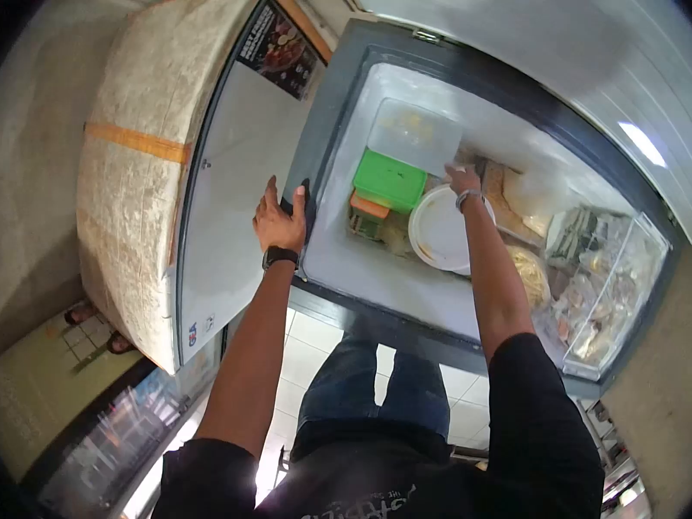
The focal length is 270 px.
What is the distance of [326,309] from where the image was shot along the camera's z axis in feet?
1.82

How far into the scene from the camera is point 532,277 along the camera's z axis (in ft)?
2.35

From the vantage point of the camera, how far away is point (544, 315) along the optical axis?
26.26 inches

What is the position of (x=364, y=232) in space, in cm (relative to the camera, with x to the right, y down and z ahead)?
(6.7, -9.8, 95.7)

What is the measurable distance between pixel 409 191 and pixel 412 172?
0.235ft

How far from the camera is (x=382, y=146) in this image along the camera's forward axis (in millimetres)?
667

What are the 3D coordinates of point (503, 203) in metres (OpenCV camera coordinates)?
(0.568, -0.205, 0.827)

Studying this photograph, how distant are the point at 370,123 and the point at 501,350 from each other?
0.61 meters

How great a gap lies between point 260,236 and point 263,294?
5.09 inches

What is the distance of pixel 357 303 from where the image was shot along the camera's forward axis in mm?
547

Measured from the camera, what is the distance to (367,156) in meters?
0.71

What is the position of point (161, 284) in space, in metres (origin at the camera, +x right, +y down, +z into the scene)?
(-0.445, 0.058, 0.526)

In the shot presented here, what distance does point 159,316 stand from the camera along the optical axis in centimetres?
57.8

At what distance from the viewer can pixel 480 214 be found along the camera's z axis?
47.2 cm

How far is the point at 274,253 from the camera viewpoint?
0.48 metres
